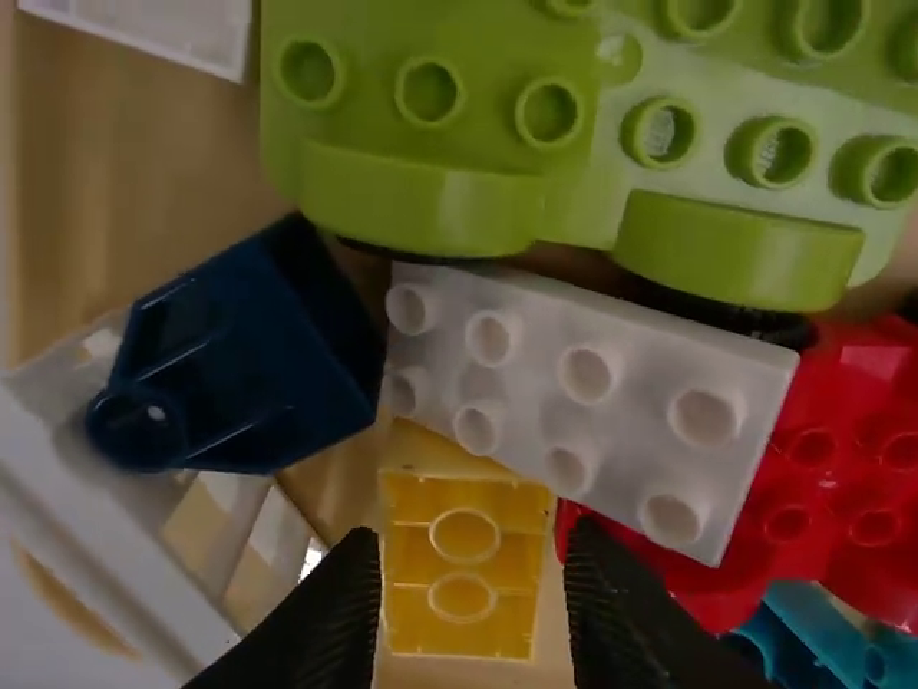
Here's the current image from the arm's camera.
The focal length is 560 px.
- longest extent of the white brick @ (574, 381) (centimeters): 6
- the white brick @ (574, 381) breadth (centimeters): 3
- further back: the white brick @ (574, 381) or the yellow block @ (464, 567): yellow block
